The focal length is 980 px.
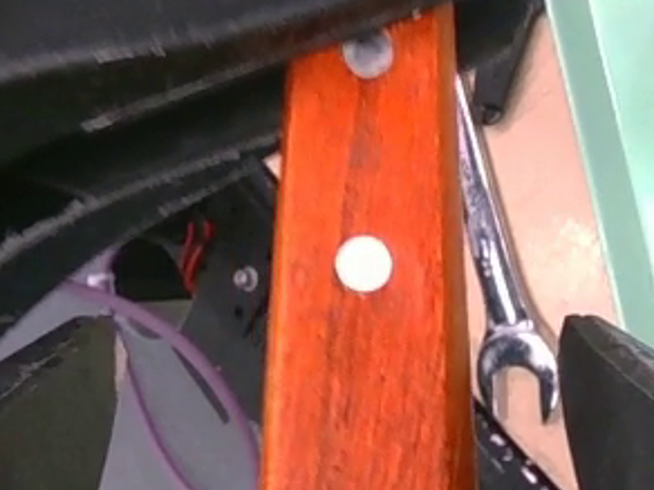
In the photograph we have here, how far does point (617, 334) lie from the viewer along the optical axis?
132 millimetres

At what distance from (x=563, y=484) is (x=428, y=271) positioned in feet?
1.052

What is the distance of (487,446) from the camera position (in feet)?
1.435

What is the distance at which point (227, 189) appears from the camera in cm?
55.4

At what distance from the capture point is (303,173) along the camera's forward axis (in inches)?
5.03

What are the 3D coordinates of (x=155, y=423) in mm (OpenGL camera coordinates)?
(-105, -109, -610)

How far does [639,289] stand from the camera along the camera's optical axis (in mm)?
379

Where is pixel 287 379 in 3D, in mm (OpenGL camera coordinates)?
(-5, -16, -118)

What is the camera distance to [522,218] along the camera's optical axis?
427mm

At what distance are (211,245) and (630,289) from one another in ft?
0.866

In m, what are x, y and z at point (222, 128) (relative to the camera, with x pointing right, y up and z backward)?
(-0.015, 0.017, -0.145)

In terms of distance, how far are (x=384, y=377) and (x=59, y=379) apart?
3.9 cm

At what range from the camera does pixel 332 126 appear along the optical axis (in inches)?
5.10

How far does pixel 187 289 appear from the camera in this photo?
587 millimetres

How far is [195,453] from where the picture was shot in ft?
1.906

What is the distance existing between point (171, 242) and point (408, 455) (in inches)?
18.73
